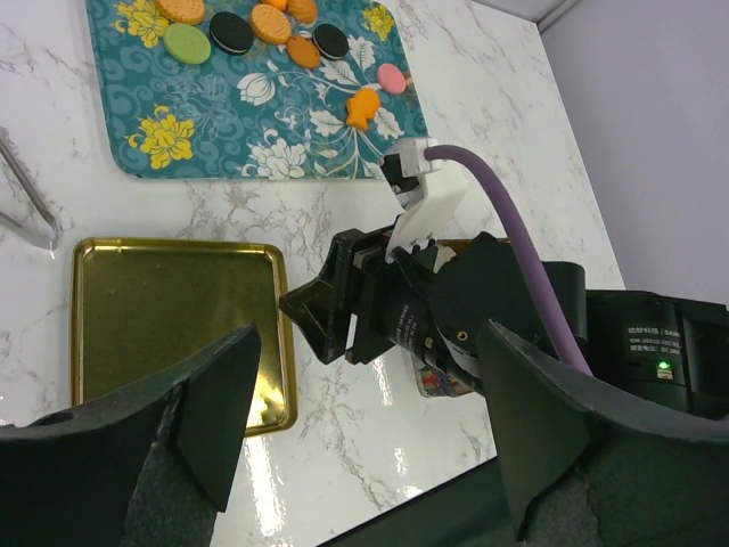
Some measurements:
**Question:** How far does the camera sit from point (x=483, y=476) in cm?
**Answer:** roughly 51.2 centimeters

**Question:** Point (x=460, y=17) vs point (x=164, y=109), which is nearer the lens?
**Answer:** point (x=164, y=109)

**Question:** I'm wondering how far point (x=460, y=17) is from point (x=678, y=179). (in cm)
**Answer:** roughly 45.8 centimeters

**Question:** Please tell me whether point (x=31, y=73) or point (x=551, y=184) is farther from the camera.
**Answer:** point (x=551, y=184)

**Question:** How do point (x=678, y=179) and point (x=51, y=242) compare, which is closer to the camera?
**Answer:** point (x=51, y=242)

